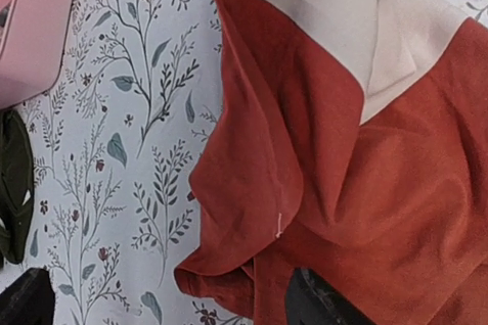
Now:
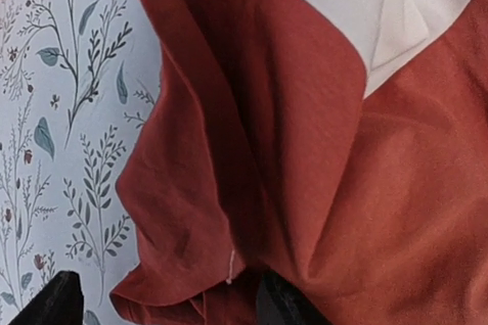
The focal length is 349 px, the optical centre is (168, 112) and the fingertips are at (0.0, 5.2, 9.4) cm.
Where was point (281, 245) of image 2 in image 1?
[313, 205]
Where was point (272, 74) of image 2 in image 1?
[309, 95]
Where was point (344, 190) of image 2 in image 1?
[354, 171]
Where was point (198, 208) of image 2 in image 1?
[251, 190]
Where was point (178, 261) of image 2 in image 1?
[234, 233]
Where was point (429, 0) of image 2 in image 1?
[418, 47]
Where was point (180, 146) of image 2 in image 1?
[238, 147]
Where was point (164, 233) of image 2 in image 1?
[225, 213]
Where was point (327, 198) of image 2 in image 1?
[343, 169]
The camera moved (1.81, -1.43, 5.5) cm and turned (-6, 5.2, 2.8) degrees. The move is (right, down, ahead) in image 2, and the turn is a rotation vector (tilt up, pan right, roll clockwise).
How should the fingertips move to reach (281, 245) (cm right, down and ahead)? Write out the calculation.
Same point in image 1: (313, 205)
Lens distortion: noticeable, but triangulation still works here
Without the rotation = (313, 205) rotated by (6, -5.2, -2.8) degrees = (278, 158)
Parallax in y = 158 - 245 = -87 px
Pixels from centre = 158 - 112 = 46 px
Depth = (focal length × move down - pixels from centre × move ahead) / parallax = (349 × (-1.43) - 46 × 5.5) / (-87) = (-499.07 - 253) / (-87) = -752.07 / (-87) = 8.6 cm
Right of the camera ≈ 3.0 cm
Down from the camera ≈ 3.6 cm
From the fingertips = (right, down, depth) - fingertips = (3.0, 3.6, 8.6) - (0.0, 5.2, 9.4) = (3.0, -1.6, -0.8) cm
Is that point where the fingertips would close? maybe
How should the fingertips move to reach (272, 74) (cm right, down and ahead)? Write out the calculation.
Same point in image 1: (309, 95)
Lens distortion: small
Without the rotation = (309, 95) rotated by (6, -5.2, -2.8) degrees = (273, 53)
Parallax in y = 53 - 74 = -21 px
Pixels from centre = 53 - 112 = -59 px
Depth = (focal length × move down - pixels from centre × move ahead) / parallax = (349 × (-1.43) - (-59) × 5.5) / (-21) = (-499.07 - (-324.5)) / (-21) = -174.57 / (-21) = 8.3 cm
Right of the camera = (x - centre x) × depth / focal length = (272 - 168) × 8.3 / 349 = 2.5 cm
Down from the camera = (y - centre y) × depth / focal length = (74 - 112) × 8.3 / 349 = -0.9 cm
From the fingertips = (right, down, depth) - fingertips = (2.5, -0.9, 8.3) - (0.0, 5.2, 9.4) = (2.5, -6.1, -1.1) cm
Is that point where the fingertips would close? no
